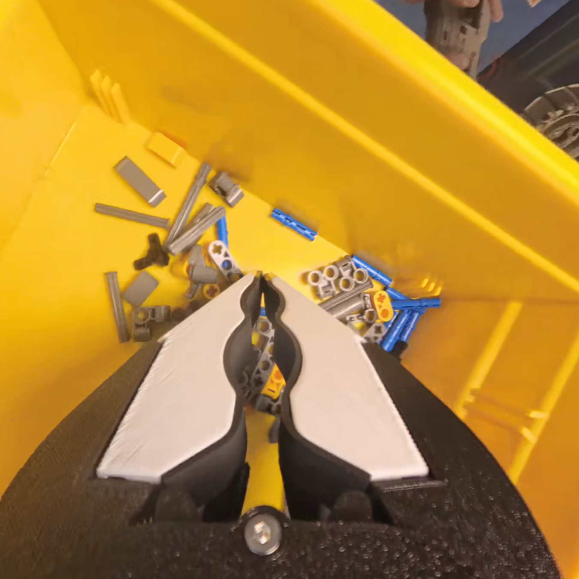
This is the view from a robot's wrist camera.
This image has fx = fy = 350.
Roughly how far is the surface at (199, 186) from the yellow bin at (301, 85) in the actual scene in millimeters? Roughly is fine.
Answer:
77 millimeters
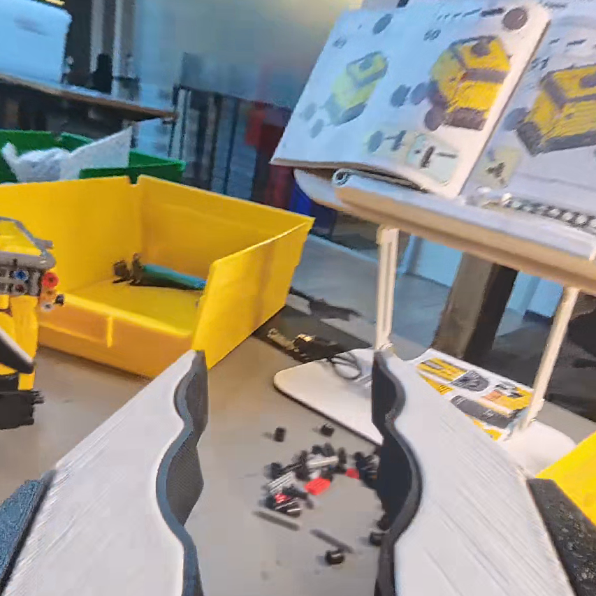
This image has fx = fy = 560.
Roughly how far is the surface at (177, 494) from the surface at (64, 381) in the actual scene in millimeters? Roughly is fine.
Answer:
341 millimeters
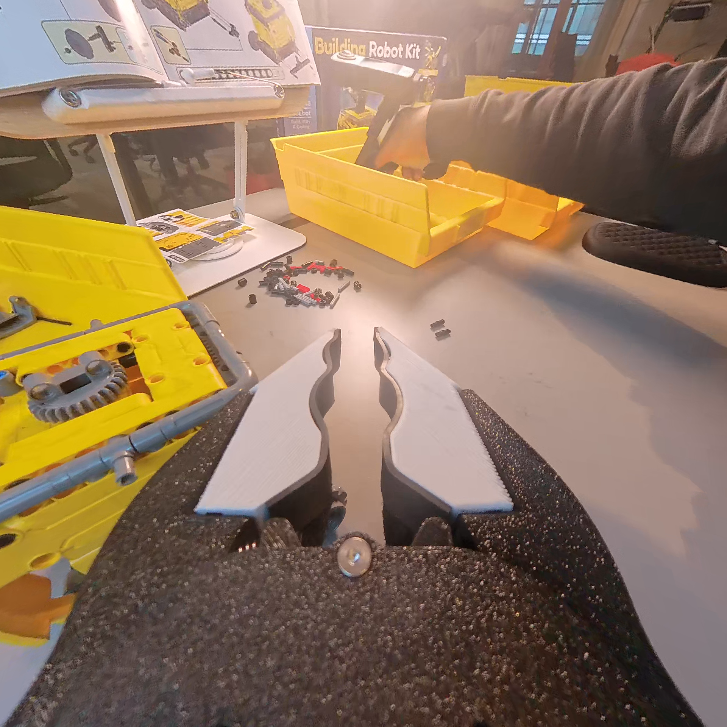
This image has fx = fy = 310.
Roughly how far is the desk at (511, 373) from the model at (98, 377) in the actual scene in millimeters? Roughly is fine.
Answer:
283 millimeters
